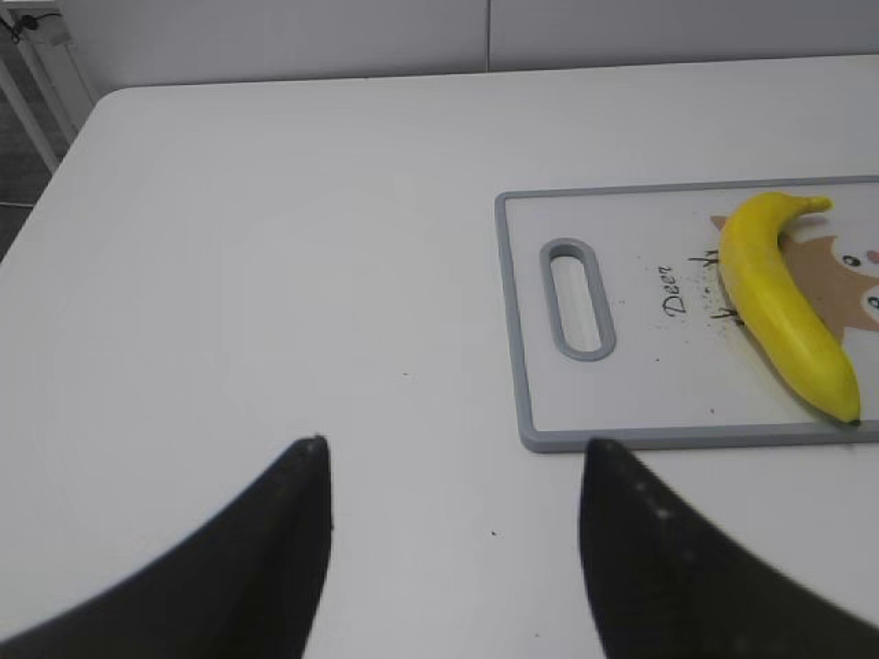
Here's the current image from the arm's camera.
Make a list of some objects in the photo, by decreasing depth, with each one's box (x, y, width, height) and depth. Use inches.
yellow banana: [720, 192, 140, 229], 16.8 in
white cutting board: [497, 177, 382, 275], 16.5 in

